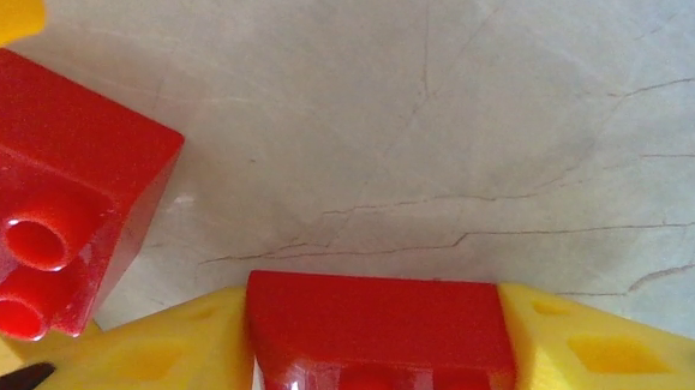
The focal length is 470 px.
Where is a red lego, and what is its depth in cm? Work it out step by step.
Position in the image: (351, 348)
Endpoints: (253, 345), (510, 345)
Apparent size = 510 − 253 = 257 px
True size ≈ 4.4 cm
Distance = focal length × true size / apparent size = 470 × 4.4 / 257 = 8.0 cm
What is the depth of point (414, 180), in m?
0.080
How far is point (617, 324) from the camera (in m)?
0.072
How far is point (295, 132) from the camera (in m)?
0.077
